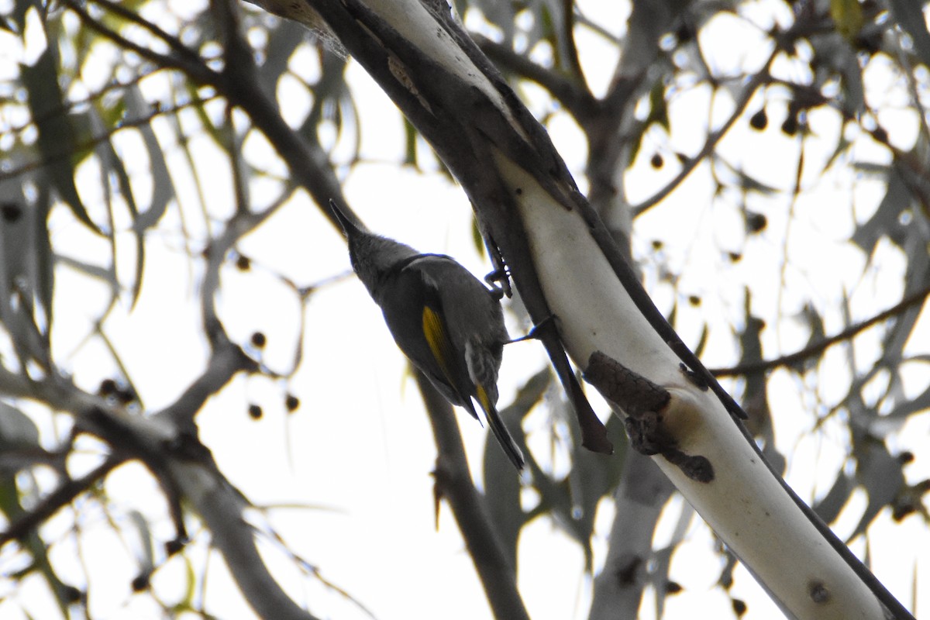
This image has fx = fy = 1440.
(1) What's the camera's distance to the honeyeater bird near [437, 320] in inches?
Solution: 25.4 inches
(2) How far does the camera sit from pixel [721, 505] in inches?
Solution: 15.2 inches
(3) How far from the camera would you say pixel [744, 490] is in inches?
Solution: 15.1 inches
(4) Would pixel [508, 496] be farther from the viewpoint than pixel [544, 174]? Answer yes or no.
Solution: yes
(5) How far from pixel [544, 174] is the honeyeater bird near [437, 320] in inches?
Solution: 9.3 inches
